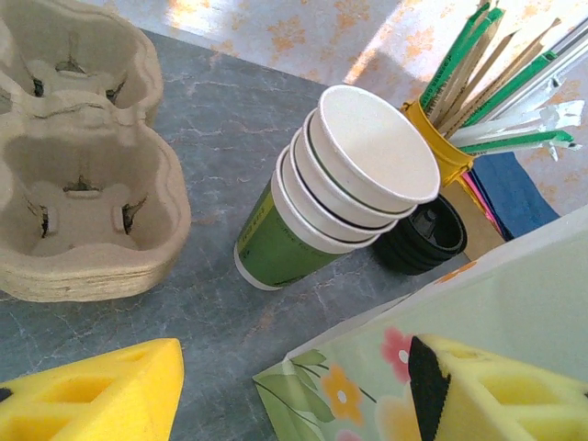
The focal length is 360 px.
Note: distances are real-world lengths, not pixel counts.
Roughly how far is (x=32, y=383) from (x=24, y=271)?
11.8 centimetres

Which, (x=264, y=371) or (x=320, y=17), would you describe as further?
(x=320, y=17)

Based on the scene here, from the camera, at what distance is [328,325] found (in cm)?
32.4

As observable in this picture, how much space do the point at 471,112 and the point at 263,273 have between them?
0.305 meters

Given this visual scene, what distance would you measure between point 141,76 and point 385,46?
0.425 metres

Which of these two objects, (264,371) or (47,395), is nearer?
(47,395)

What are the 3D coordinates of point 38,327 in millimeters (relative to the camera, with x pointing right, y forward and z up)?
(-153, 217, -65)

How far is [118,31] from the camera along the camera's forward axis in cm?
26.9

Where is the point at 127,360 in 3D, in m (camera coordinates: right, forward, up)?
(-0.035, 0.078, -0.030)

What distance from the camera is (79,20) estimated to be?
0.842 feet

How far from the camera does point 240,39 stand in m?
0.482

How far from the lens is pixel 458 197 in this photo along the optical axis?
0.475 meters

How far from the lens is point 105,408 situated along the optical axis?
60mm

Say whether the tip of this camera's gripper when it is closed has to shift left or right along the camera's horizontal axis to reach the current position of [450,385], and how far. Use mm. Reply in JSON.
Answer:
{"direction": "right", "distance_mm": 30}

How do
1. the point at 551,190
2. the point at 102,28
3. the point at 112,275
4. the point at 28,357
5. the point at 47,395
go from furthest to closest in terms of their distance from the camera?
the point at 551,190, the point at 102,28, the point at 28,357, the point at 112,275, the point at 47,395

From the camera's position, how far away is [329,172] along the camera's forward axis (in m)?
0.195

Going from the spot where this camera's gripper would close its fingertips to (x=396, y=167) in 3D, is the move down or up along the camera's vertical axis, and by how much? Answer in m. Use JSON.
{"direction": "up", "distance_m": 0.066}

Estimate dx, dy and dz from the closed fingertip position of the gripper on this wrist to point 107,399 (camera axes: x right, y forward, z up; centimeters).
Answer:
(-3.3, -3.1, 0.4)

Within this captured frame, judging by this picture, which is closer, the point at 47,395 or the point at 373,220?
the point at 47,395

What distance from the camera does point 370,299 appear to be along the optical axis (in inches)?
14.42

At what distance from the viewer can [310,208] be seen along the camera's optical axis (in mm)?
212

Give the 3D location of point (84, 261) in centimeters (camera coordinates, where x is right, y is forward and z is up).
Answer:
(-10.0, 17.5, -2.0)

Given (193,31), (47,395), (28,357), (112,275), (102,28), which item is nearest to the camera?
(47,395)

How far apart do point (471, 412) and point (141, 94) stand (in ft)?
0.883

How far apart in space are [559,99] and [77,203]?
79.0 centimetres

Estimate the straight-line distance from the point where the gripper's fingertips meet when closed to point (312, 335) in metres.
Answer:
0.227

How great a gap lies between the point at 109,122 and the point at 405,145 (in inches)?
7.27
